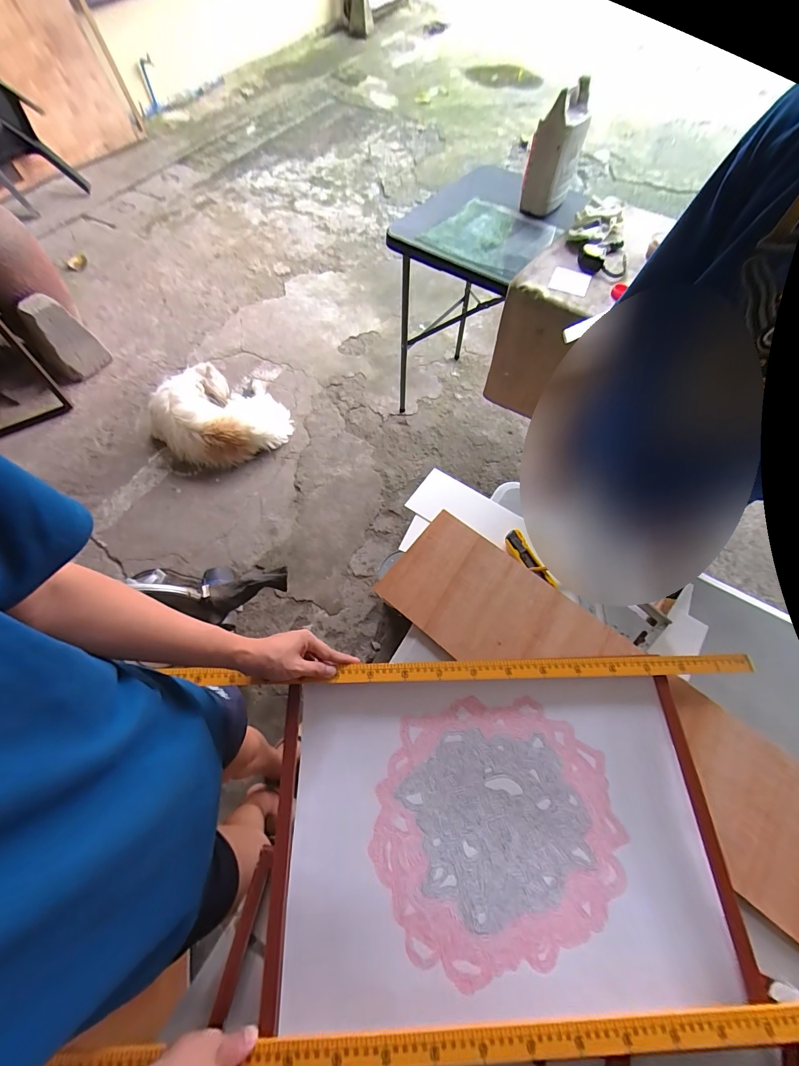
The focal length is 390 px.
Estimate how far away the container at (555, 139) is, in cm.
112.8
